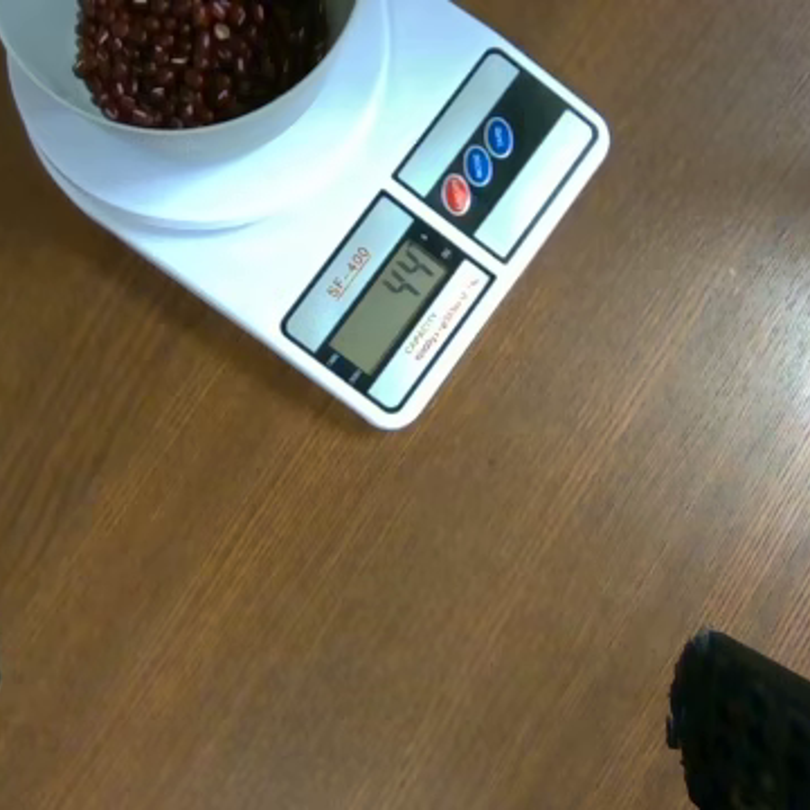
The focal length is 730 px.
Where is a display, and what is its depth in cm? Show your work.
Pixel: (406, 282)
Opposite edges: (348, 361), (429, 252)
Size in pixels = √((429 - 348)² + (361 - 252)²) = 136 px
Actual size ≈ 5.2 cm
Distance = focal length × actual size / size in pixels = 730 × 5.2 / 136 = 27.9 cm
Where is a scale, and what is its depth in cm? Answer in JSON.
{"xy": [356, 235], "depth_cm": 28.0}
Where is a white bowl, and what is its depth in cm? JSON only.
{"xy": [37, 55], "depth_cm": 23.8}
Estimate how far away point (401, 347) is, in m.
0.280
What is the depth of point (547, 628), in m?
0.285
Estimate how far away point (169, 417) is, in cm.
29.5
